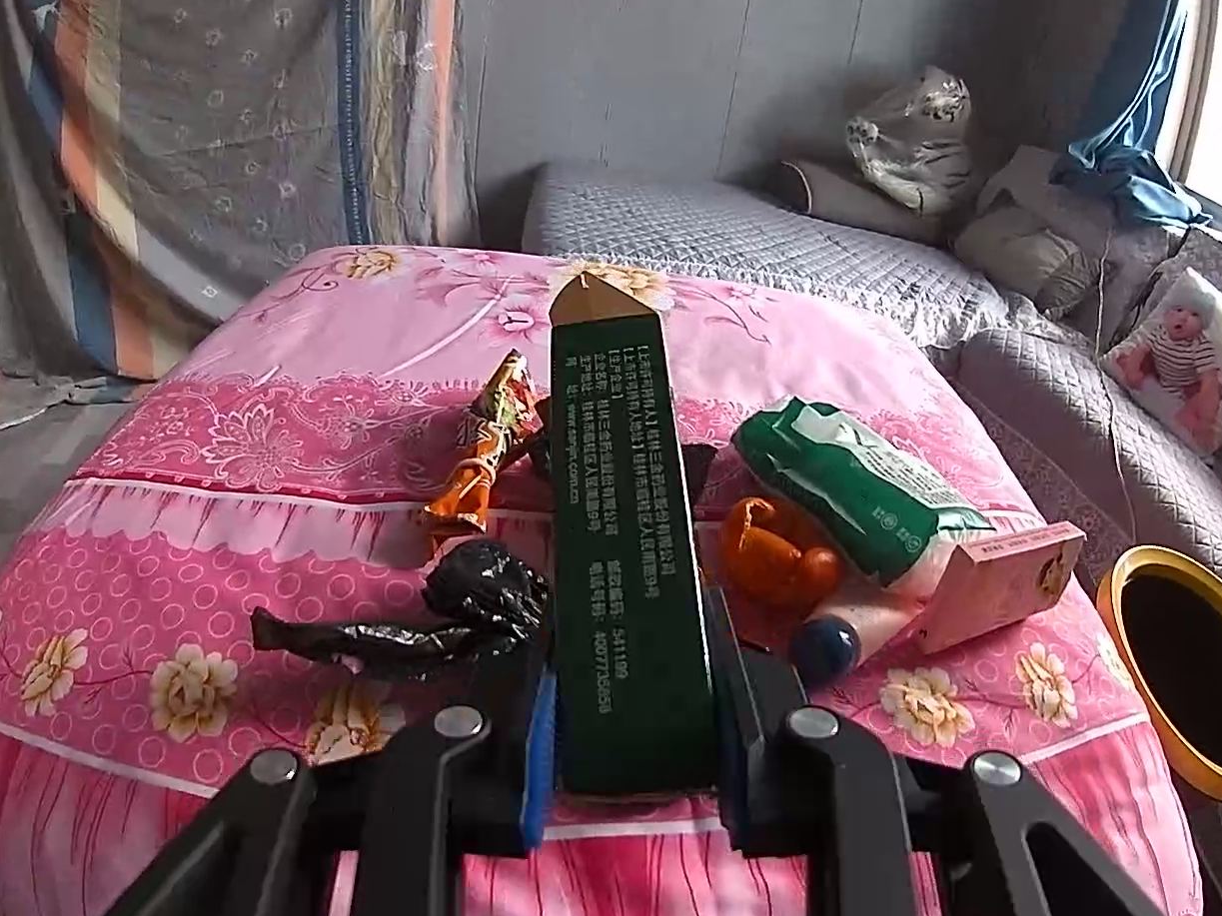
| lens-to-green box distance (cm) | 9.7 |
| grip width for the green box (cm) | 2.4 |
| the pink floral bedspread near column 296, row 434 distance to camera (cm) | 35.9 |
